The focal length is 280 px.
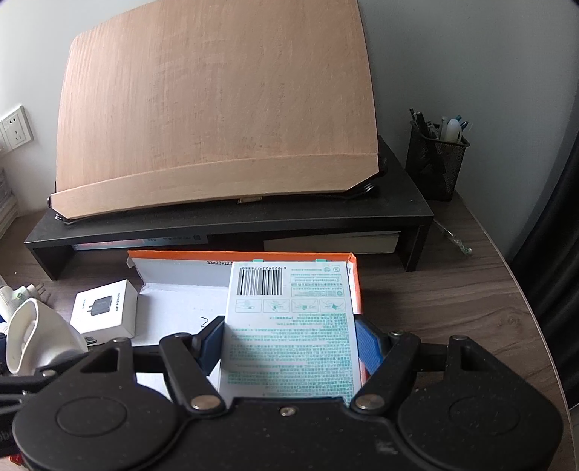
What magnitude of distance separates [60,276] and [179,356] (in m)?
0.377

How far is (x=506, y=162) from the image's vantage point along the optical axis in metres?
0.419

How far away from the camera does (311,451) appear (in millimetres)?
41

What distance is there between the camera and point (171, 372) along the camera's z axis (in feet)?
0.217

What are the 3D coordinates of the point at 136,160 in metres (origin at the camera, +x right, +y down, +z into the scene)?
(-0.163, -0.082, 0.263)

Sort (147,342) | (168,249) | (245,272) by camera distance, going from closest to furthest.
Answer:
1. (245,272)
2. (147,342)
3. (168,249)

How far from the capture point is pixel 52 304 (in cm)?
26.8

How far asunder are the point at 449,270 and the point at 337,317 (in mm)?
221

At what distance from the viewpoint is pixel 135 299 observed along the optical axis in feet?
0.860

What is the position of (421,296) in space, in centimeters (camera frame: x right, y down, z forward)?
(13.5, 6.1, 26.0)

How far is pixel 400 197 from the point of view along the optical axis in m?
0.258

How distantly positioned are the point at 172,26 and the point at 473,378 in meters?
0.385

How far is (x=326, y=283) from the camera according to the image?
0.469 feet

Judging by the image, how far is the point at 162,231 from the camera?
24.4 cm

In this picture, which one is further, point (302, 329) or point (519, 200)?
point (519, 200)

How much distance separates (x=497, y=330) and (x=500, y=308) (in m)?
0.030

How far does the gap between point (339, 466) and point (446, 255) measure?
319 millimetres

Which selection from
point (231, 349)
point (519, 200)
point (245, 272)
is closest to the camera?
point (231, 349)

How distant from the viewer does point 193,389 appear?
5.9 cm

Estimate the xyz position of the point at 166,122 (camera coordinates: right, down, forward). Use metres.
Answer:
(-0.127, -0.119, 0.258)

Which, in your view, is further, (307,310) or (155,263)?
(155,263)

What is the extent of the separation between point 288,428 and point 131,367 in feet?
0.162
